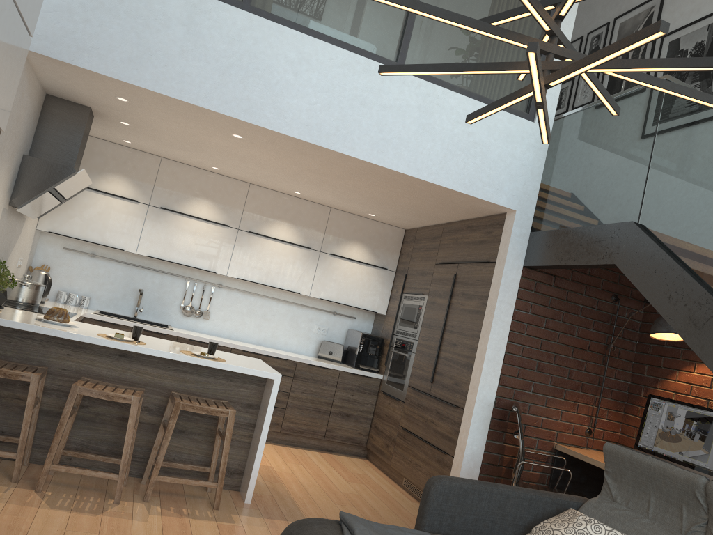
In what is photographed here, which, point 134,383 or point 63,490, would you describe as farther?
point 134,383

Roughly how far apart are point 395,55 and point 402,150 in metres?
0.69

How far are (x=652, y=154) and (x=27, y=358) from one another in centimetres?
403

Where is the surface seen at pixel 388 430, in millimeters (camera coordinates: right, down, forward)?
(304, 1528, 5803)

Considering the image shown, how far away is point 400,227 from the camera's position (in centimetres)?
661

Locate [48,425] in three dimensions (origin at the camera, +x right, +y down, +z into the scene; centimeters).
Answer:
(-191, 98, 382)

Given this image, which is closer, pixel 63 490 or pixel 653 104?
pixel 63 490

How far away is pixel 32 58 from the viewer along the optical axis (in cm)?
376

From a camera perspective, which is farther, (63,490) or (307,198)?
(307,198)

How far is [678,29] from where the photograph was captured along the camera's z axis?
5.47m

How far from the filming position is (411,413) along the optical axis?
5.46 m

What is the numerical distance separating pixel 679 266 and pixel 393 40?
2448mm

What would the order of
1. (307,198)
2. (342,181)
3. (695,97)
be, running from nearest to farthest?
(695,97) → (342,181) → (307,198)

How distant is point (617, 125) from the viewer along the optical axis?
415 cm

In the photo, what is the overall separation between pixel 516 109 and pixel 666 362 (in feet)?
7.38

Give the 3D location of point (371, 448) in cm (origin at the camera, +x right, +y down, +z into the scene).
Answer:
(15, 177, 606)

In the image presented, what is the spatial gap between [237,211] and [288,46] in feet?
7.44

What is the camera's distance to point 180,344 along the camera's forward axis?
4.51m

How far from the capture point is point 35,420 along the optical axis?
3.73m

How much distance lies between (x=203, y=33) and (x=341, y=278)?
305cm

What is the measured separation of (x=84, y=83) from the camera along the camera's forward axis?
13.2 feet

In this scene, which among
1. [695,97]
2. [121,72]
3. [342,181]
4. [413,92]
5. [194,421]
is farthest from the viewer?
[342,181]

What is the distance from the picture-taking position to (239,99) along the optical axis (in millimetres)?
4010
